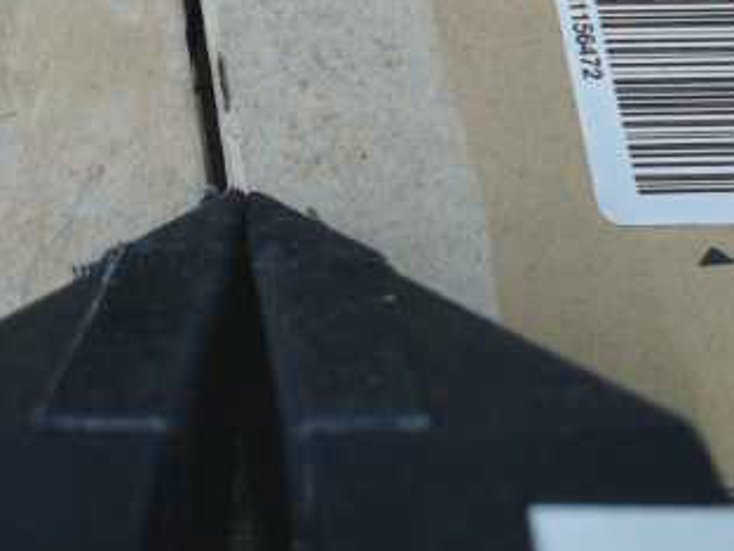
How far is the spot at (x=141, y=73) from where the picture was taken?
A. 170 mm
B. 96 mm
-> A
From the camera's point of view, which is nearer: the spot at (x=488, y=310) or the spot at (x=355, y=350)?
A. the spot at (x=355, y=350)
B. the spot at (x=488, y=310)
-> A
Does the spot at (x=83, y=434) appear deeper in the image than the spot at (x=596, y=249)?
A. Yes
B. No
-> B
what is distance of the spot at (x=5, y=388) to the camera
A. 105 mm
B. 148 mm
C. 74 mm
-> A
depth from camera for the spot at (x=460, y=463)
A. 93 mm
B. 53 mm
-> A
Not the pixel distance, the real one: how far is the spot at (x=83, y=434) from the spot at (x=141, y=73)?
A. 115 mm
B. 80 mm
-> B
